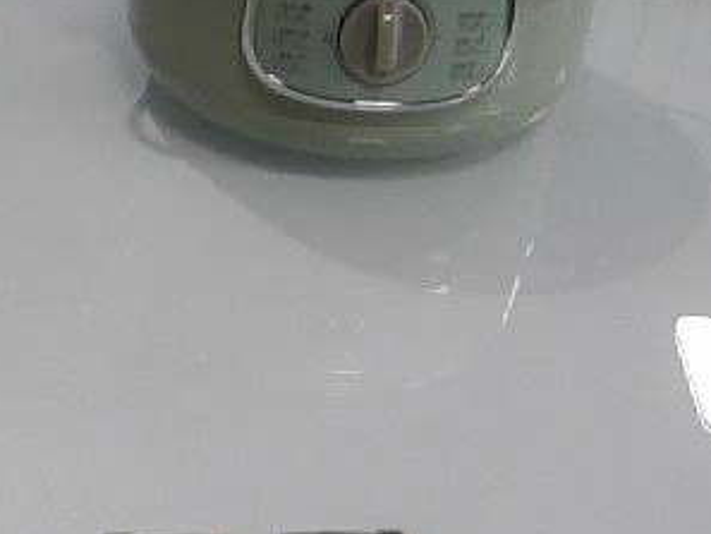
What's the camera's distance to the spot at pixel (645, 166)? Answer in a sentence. The range from the camera to the spot at pixel (645, 166) is 638 millimetres.
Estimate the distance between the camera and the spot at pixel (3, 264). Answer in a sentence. From the viewpoint of this photo, the spot at pixel (3, 264) is 509 millimetres away.
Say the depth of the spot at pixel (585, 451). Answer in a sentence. The spot at pixel (585, 451) lies at roughly 456 millimetres from the camera.
